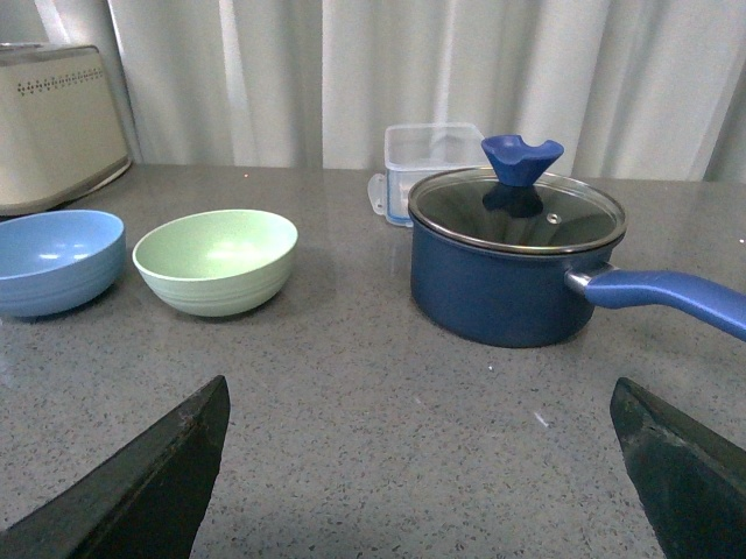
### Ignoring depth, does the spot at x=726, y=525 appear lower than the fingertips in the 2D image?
yes

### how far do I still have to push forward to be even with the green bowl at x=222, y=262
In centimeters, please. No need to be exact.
31 centimeters

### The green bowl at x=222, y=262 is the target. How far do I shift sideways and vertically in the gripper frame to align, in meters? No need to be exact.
left 0.15 meters / down 0.13 meters

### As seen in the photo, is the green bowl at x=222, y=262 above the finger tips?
yes

